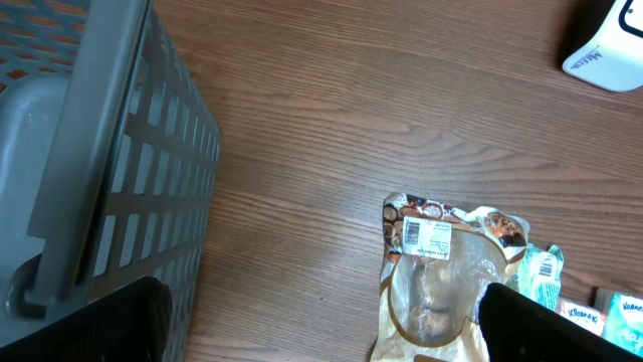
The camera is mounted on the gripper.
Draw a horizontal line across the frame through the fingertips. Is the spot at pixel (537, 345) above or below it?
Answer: below
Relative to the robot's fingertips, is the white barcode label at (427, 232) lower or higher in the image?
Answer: higher
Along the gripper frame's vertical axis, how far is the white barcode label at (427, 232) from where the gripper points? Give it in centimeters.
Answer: 12.6 centimeters down
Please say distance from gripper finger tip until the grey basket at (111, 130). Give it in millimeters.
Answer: 83 millimeters
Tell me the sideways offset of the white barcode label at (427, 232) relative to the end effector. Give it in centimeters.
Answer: 11.0 centimeters to the right
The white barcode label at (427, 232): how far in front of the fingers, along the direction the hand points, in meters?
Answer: 0.214 meters
